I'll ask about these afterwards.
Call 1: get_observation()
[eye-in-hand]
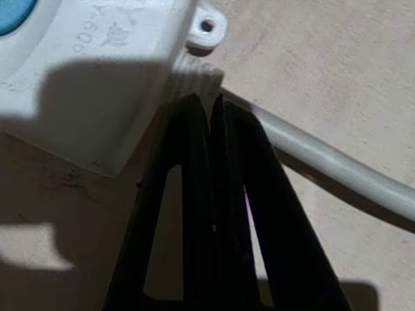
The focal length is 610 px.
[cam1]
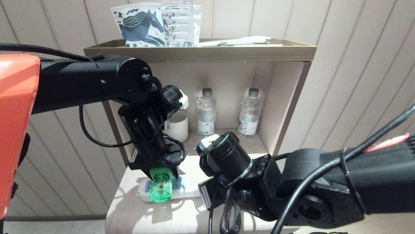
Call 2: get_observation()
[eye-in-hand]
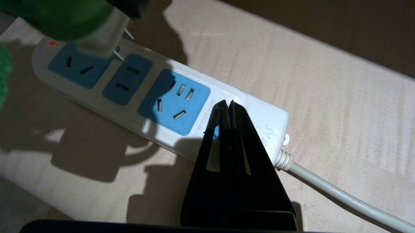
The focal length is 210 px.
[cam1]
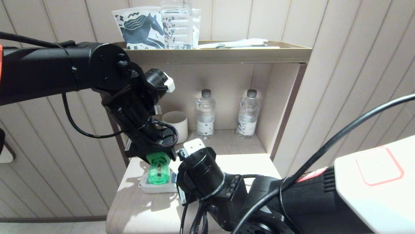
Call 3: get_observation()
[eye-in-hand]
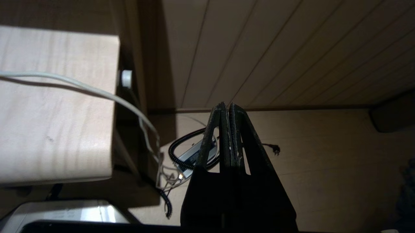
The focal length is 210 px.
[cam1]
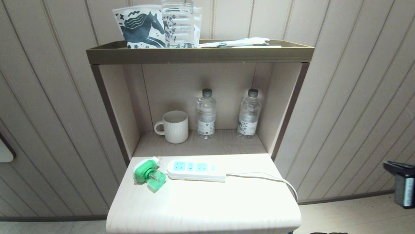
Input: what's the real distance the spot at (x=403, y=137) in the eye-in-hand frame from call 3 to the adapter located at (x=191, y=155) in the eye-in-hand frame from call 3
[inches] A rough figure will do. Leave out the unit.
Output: 55
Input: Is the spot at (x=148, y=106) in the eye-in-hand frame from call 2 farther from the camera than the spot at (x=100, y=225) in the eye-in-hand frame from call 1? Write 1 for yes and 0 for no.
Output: 0
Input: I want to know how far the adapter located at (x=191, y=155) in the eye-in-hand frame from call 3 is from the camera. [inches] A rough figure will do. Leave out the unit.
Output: 40
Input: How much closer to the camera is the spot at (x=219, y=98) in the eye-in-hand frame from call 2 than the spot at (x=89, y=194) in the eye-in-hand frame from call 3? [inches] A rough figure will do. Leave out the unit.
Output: 31
